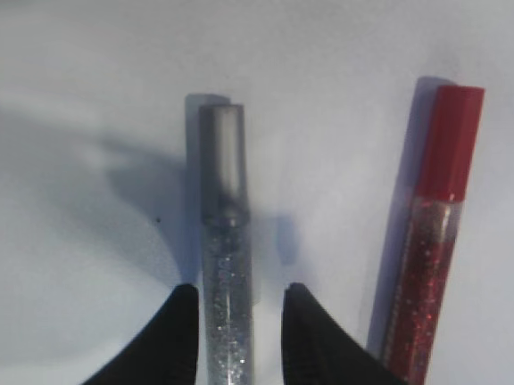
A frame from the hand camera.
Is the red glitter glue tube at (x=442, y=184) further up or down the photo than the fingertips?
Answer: Up
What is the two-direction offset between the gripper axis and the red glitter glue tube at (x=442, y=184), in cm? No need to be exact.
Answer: 6 cm to the right and 3 cm up
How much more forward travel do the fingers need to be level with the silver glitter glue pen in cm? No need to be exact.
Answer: About 1 cm
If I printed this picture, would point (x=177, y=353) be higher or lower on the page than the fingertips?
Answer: Lower
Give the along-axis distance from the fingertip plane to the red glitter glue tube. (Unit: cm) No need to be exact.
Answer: About 2 cm
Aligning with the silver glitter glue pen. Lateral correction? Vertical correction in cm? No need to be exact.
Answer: 0 cm to the left and 2 cm up
